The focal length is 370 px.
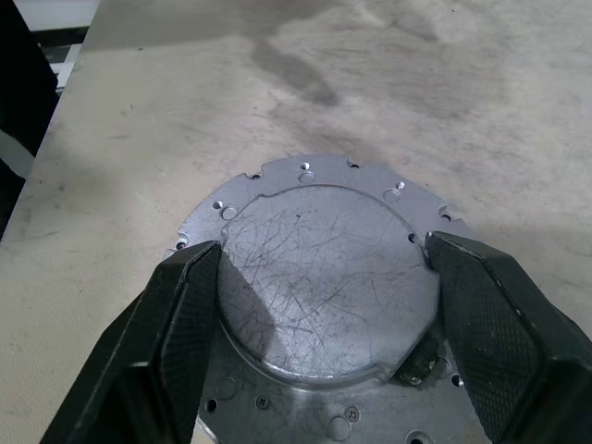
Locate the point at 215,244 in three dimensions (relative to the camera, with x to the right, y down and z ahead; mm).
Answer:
(-20, 6, 99)

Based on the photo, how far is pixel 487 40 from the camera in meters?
0.19

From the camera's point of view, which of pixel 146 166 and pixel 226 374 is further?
pixel 146 166

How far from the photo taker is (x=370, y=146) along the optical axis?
16.2 centimetres

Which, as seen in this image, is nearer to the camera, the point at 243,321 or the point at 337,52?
the point at 243,321

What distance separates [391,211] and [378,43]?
5.38 inches

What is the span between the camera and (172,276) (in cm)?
7.7

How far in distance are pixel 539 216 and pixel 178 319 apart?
0.442 ft

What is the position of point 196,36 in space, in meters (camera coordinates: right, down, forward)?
(-0.056, -0.112, 0.218)

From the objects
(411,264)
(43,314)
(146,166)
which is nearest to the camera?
(411,264)

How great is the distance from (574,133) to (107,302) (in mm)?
203

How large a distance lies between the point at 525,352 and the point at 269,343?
0.169ft

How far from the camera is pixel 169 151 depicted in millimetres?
171

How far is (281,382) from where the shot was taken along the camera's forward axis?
0.275 ft

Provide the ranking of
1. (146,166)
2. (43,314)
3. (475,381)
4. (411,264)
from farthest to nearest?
(146,166) > (43,314) > (411,264) > (475,381)

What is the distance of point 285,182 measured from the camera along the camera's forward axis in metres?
0.11

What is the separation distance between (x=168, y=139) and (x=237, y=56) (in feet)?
0.22

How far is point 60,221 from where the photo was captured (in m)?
0.15

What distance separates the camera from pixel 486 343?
7.2 cm

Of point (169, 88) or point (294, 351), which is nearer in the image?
point (294, 351)

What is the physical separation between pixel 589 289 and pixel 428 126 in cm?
8.8

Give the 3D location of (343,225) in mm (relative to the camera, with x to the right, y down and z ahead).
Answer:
(15, 1, 103)

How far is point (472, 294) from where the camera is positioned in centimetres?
7.8
